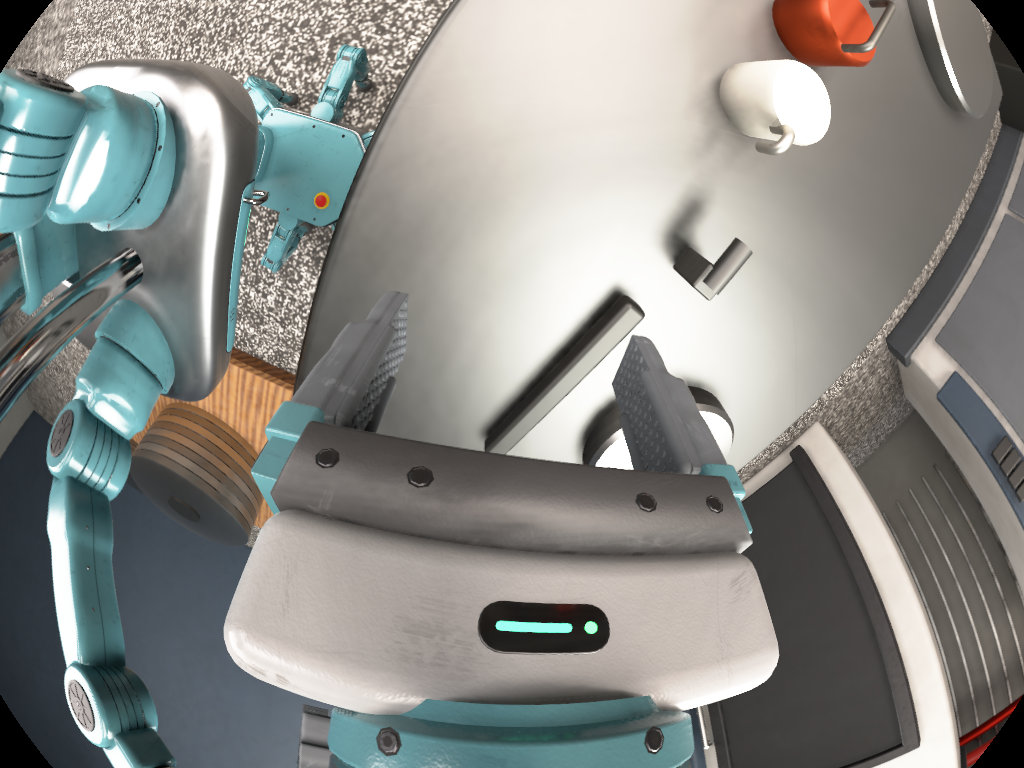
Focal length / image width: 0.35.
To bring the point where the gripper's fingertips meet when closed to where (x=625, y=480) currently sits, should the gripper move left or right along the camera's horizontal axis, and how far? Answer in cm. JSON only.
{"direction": "right", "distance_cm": 2.1}

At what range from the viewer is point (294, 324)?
4.235 feet

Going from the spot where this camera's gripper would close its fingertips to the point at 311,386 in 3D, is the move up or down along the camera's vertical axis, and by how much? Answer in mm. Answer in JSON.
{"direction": "down", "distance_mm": 19}

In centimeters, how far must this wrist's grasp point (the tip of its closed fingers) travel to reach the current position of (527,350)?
32.3

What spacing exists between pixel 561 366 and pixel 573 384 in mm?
29

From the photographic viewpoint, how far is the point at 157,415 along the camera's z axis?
1.408 meters

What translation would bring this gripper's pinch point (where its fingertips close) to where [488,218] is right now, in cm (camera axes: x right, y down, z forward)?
(-2.8, -16.0, 20.9)

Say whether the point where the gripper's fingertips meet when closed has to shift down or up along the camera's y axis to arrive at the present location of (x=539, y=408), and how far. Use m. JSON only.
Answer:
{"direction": "down", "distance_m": 0.053}

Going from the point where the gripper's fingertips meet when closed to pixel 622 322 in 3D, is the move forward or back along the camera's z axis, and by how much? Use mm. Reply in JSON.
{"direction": "forward", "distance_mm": 264}

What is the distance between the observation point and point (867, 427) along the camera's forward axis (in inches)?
79.95

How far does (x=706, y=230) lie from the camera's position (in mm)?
369

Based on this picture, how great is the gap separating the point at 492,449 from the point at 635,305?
301mm

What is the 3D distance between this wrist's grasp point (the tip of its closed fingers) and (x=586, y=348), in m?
0.305

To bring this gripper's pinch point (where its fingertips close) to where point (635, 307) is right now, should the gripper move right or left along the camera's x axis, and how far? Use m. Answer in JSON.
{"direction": "right", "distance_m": 0.145}

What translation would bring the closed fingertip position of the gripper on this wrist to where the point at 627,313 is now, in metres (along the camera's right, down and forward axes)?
(0.135, -0.065, 0.257)

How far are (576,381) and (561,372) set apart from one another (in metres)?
0.025

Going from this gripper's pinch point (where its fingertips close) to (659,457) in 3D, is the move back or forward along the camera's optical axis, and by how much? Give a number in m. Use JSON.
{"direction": "back", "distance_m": 0.043}

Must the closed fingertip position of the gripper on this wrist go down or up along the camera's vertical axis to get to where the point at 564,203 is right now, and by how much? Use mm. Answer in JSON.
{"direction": "up", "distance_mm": 176}

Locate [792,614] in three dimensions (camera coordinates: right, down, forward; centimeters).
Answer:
(170.1, 139.8, 139.6)

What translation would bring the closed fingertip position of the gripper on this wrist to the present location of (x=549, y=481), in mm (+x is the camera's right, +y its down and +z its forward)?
(5, 37, -87)
